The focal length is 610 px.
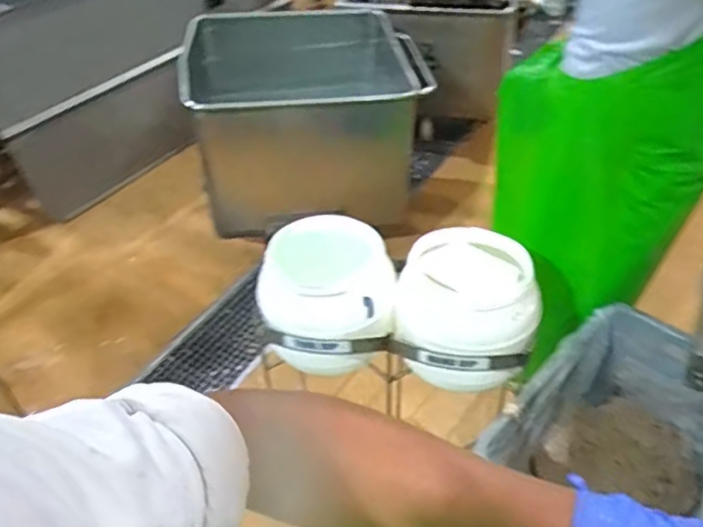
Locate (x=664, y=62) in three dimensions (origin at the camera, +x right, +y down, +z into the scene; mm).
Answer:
(527, -338, 1001)

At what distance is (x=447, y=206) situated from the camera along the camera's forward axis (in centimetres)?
256.7

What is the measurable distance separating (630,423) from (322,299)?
763mm

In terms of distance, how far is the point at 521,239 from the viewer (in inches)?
55.79

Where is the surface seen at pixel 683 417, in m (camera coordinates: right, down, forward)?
(0.718, 0.334, 1.285)

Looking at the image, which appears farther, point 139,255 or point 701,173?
point 139,255

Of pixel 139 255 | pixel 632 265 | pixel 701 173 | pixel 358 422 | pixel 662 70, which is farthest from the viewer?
pixel 139 255

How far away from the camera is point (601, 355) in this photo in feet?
4.31

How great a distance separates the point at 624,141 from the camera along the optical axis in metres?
1.15

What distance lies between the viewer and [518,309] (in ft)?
3.59

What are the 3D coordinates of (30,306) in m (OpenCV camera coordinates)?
(-1.141, 0.154, 2.217)

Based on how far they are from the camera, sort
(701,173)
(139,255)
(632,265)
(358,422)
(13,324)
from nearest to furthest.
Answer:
(358,422), (701,173), (632,265), (13,324), (139,255)

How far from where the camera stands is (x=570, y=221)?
131.9 cm

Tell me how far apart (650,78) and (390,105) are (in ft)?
3.31

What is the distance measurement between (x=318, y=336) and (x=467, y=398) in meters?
0.74

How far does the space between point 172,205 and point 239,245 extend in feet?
1.44

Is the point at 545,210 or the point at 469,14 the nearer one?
the point at 545,210

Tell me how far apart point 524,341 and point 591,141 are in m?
0.43

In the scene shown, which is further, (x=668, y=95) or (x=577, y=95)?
(x=577, y=95)

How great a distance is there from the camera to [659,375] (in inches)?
51.70

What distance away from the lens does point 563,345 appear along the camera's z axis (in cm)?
123.1

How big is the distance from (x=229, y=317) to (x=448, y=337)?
3.849 ft

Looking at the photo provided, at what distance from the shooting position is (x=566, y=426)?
138.2 cm
